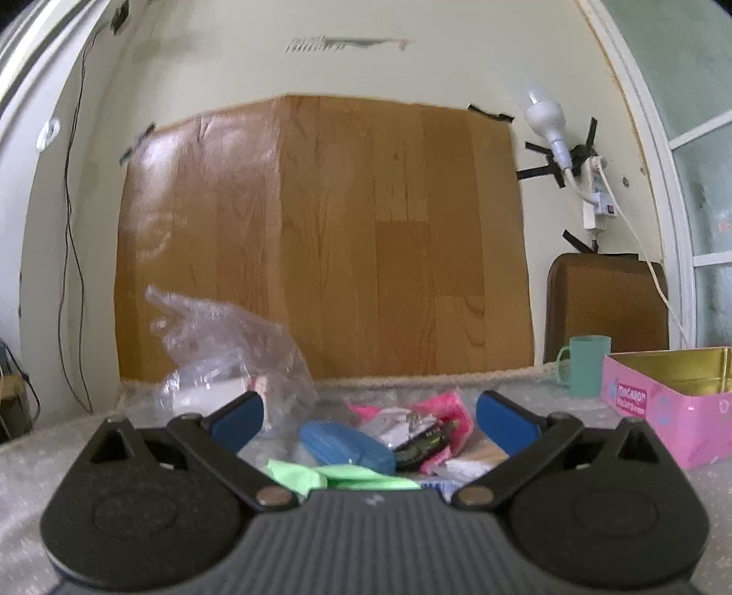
the point at (518, 372) distance from viewpoint (centimetres) = 52.5
the point at (596, 358) distance from lens (centimetres) = 46.2
the point at (189, 81) range from camera (centimetres) = 50.3
distance from camera to the point at (84, 311) (centimetres) = 48.6
the point at (262, 243) distance from lens (centimetres) = 50.3
the point at (384, 230) z-depth (centimetres) = 51.4
